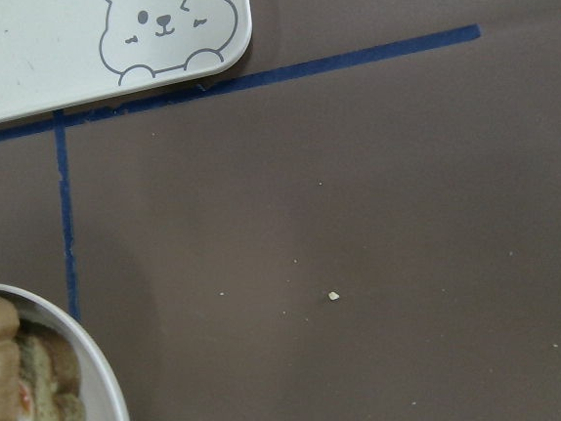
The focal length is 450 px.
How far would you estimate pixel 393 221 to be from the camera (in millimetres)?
305

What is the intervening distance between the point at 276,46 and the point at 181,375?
0.253 metres

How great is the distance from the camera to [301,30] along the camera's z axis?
324 mm

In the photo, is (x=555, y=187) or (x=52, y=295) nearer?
(x=555, y=187)

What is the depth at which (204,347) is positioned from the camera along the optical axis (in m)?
0.335

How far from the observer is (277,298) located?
0.323 m

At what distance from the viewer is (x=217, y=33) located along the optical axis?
337 millimetres

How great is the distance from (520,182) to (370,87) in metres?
0.115

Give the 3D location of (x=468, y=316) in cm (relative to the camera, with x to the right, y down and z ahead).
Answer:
(12.1, 6.9, 29.2)

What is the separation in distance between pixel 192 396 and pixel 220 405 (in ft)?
0.075

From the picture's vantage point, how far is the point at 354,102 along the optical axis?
31.4cm

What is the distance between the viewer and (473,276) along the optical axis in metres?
0.292

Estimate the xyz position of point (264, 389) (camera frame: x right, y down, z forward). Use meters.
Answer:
(-0.012, 0.128, 0.323)

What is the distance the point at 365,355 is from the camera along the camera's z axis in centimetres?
30.7

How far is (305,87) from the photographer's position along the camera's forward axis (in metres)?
0.322

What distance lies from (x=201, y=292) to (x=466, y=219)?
7.58 inches

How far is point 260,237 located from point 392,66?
0.150m

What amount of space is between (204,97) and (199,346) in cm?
18.7

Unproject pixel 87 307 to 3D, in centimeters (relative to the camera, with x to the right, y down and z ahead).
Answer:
(-15.4, 7.7, 35.9)

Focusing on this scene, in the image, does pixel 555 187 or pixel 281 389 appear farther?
pixel 281 389

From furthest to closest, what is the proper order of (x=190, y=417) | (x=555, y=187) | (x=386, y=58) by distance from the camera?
(x=190, y=417) > (x=386, y=58) > (x=555, y=187)

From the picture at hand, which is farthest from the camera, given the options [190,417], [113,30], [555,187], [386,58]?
[113,30]

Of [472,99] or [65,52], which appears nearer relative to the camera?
[472,99]
